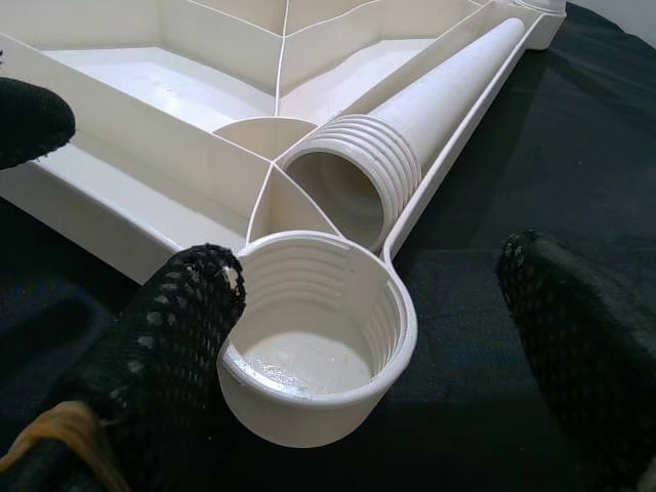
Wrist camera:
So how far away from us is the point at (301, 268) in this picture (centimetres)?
15
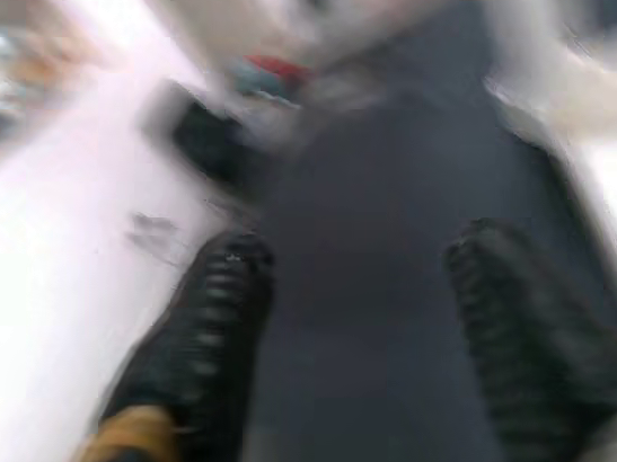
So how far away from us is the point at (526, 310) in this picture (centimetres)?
7
